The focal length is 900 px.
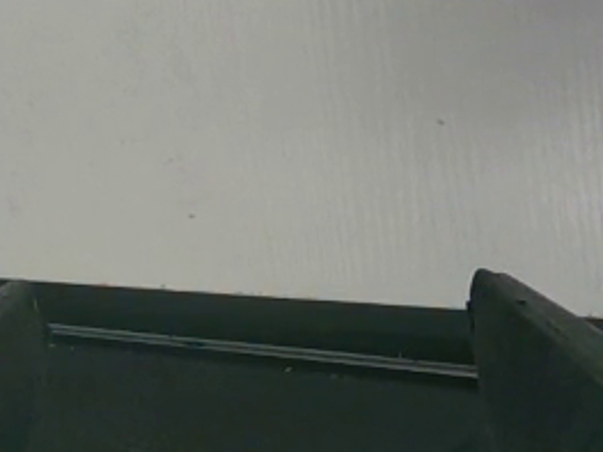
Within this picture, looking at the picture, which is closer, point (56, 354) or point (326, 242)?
point (326, 242)

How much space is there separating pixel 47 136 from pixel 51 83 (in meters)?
0.03

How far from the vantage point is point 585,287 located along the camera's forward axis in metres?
0.36

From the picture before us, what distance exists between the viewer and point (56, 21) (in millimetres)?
419

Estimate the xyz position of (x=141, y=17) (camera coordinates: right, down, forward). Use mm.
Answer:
(-73, -94, 397)

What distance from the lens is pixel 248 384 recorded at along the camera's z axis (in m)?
0.45

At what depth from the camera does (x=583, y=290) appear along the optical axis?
14.18 inches

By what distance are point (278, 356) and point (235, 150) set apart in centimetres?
10.5

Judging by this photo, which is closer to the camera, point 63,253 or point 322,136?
point 322,136

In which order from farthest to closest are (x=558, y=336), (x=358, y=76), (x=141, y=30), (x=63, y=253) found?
(x=63, y=253), (x=141, y=30), (x=358, y=76), (x=558, y=336)

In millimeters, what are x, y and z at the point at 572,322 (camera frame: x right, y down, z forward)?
(36, 13, 120)

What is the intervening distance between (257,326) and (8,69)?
180 millimetres

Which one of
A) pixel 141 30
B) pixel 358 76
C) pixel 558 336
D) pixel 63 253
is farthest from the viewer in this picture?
pixel 63 253

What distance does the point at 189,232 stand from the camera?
43.5cm

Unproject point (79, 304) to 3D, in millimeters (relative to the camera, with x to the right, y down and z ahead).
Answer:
(-123, 43, 489)

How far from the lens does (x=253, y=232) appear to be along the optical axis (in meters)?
0.42

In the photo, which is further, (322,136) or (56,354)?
(56,354)

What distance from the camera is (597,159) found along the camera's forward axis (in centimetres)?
33.7

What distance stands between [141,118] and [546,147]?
0.19 metres

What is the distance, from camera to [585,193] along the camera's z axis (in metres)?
0.34

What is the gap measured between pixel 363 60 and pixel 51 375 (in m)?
0.27

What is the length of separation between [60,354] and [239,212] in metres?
0.16

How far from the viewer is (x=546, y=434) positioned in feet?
0.38
